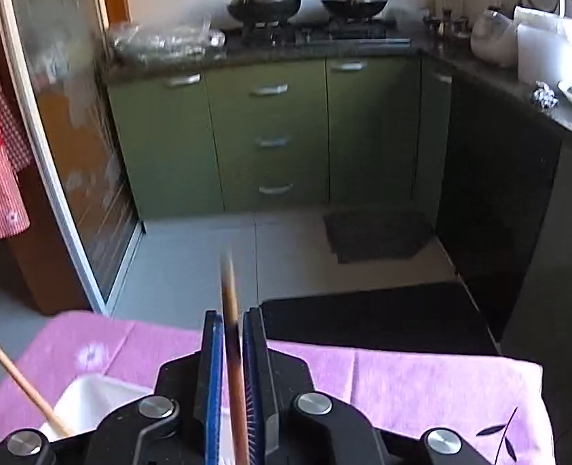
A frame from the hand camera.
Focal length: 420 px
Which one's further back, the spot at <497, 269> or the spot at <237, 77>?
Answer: spot at <237, 77>
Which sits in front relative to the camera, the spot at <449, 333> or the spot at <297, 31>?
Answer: spot at <449, 333>
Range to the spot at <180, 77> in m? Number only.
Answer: 1.50
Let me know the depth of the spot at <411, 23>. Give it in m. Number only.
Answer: 1.83
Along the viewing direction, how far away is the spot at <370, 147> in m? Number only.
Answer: 1.73
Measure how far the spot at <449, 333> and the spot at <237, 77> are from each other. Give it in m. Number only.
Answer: 1.21
